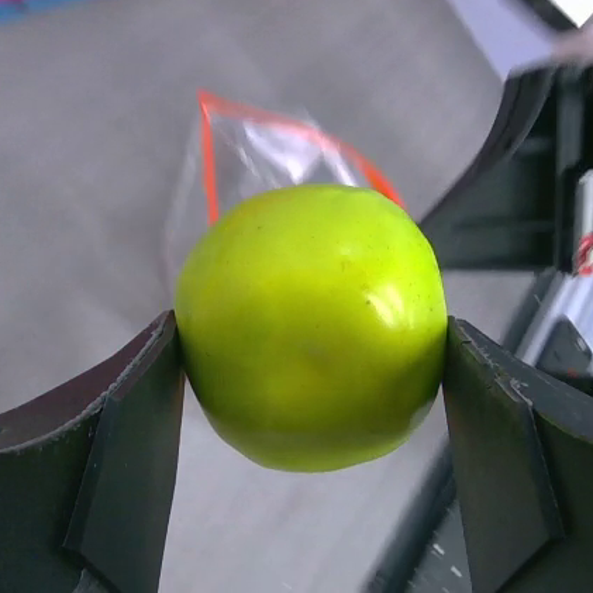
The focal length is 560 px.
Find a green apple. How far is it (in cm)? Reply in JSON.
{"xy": [310, 307], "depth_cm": 11.4}
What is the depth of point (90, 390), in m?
0.092
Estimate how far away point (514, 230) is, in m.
0.271
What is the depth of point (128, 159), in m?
0.376
